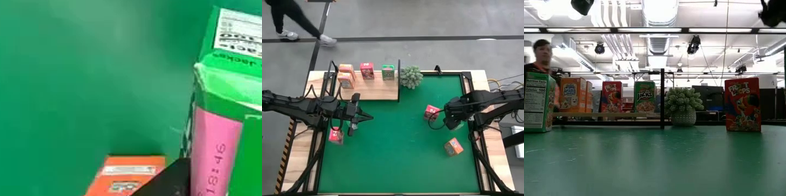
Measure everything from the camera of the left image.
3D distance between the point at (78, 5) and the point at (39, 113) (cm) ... 8.6
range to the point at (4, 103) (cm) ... 30.6
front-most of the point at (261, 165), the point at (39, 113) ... point at (261, 165)
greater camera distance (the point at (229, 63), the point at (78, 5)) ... point at (78, 5)
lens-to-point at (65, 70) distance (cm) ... 29.0
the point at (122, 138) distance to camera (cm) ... 29.6
